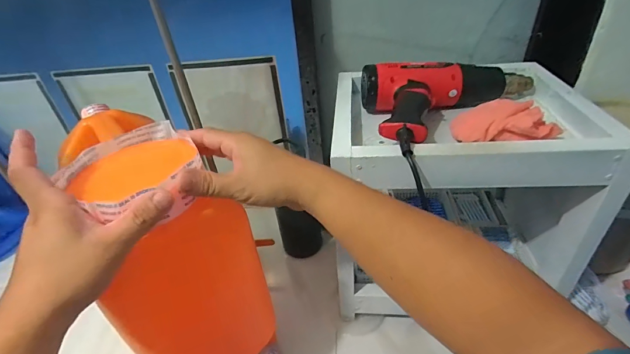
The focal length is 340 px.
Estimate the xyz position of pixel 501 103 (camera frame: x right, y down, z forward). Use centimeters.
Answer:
(24.9, -9.8, 44.8)

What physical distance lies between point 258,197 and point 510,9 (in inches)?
24.67

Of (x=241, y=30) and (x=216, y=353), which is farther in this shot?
(x=241, y=30)

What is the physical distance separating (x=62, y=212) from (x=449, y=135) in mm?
456

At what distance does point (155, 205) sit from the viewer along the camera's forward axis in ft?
0.902

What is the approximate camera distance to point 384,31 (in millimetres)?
743

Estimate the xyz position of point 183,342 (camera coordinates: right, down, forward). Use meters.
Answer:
(-0.161, 0.203, 0.411)

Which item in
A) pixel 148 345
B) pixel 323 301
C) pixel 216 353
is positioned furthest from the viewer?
pixel 323 301

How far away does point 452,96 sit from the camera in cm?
52.1

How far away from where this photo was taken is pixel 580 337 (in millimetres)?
227

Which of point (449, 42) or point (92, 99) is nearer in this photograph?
point (449, 42)

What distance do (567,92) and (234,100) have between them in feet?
1.984

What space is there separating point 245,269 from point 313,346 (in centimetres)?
25.3

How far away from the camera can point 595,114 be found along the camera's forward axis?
1.400 feet

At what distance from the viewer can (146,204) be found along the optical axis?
0.273 metres

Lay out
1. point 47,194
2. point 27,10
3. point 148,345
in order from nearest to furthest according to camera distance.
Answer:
point 47,194 < point 148,345 < point 27,10

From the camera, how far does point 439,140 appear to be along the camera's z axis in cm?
48.1

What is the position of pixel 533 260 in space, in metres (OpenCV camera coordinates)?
(0.377, 0.144, 0.578)

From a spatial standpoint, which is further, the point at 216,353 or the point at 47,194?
the point at 216,353

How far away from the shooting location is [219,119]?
0.778 m

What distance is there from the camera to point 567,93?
48.1 centimetres

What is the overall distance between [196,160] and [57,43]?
29.34 inches

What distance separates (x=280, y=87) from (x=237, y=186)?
1.464 ft
